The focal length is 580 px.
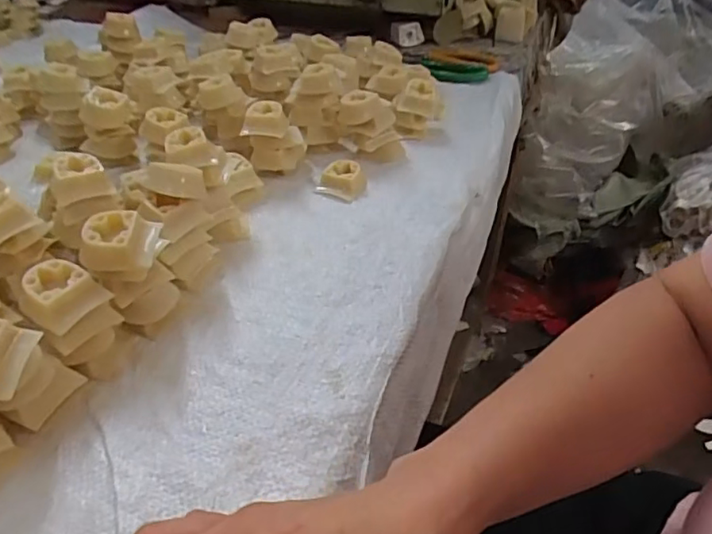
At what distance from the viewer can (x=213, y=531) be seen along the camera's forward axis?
0.711 ft

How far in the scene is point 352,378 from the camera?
0.349 metres

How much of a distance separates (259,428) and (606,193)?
3.855 ft

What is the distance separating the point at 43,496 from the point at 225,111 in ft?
1.187

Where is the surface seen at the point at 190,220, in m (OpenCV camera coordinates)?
(-0.114, -0.032, 0.394)

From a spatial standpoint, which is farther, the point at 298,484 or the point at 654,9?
the point at 654,9

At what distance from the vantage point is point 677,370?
0.291 meters

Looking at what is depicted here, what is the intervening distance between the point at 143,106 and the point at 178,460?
362 mm

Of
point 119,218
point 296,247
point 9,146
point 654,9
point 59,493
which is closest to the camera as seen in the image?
point 59,493

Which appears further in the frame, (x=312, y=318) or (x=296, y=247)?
(x=296, y=247)

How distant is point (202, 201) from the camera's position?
0.399m

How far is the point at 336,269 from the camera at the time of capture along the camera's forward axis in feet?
1.408

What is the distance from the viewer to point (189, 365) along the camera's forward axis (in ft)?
1.175

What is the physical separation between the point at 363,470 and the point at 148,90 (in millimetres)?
400

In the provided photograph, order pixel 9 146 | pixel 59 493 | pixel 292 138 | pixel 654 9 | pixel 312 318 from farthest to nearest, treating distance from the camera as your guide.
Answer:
1. pixel 654 9
2. pixel 9 146
3. pixel 292 138
4. pixel 312 318
5. pixel 59 493

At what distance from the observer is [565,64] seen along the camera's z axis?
4.210 ft

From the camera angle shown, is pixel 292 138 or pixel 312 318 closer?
pixel 312 318

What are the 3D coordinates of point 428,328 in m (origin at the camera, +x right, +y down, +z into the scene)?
(0.052, 0.044, 0.419)

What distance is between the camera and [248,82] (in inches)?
24.11

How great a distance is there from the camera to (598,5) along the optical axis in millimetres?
1336

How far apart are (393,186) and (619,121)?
954 mm

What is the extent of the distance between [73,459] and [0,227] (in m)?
0.150

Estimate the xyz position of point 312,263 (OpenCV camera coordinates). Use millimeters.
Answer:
(-33, -2, 436)
